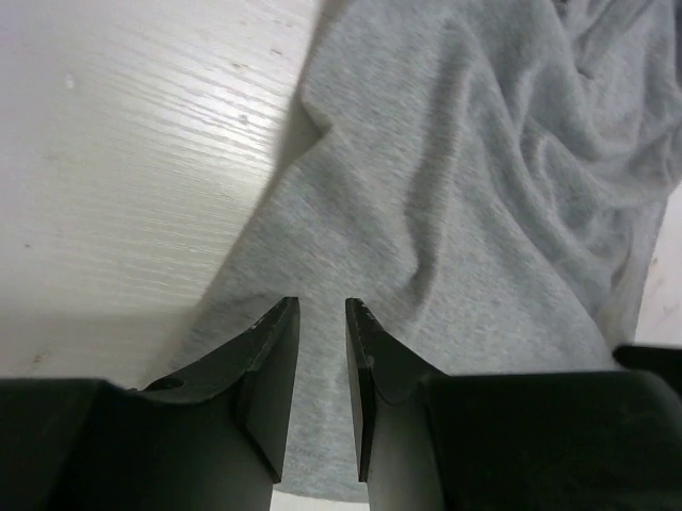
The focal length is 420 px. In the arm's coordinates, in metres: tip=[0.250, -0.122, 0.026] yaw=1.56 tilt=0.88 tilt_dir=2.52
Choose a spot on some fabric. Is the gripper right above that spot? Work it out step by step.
Fabric: pixel (484, 185)
Where the gripper would land: (303, 300)
Offset right in the picture ≈ 0.101 m
Offset up in the picture ≈ 0.041 m
Picture right, in the arm's axes = (cos(yaw), sin(yaw)) = (cos(1.56), sin(1.56)) = (0.011, 1.000)
Picture up, in the arm's axes = (-sin(yaw), cos(yaw)) = (-1.000, 0.011)
Move = offset right × picture right + offset up × picture up = 0.101 × (0.011, 1.000) + 0.041 × (-1.000, 0.011) = (-0.040, 0.101) m
Target = tip + move = (0.250, -0.122) + (-0.040, 0.101) = (0.210, -0.021) m
Length of the move = √((-0.040)² + 0.101²) = 0.109 m
Lined up (within 0.02 m)? 0.109 ≥ 0.02, so no
